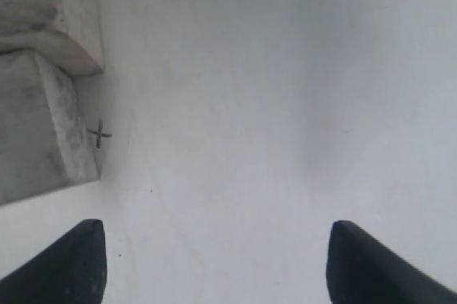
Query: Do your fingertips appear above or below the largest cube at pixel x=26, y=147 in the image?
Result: Below
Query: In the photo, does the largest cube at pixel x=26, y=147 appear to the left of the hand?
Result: Yes
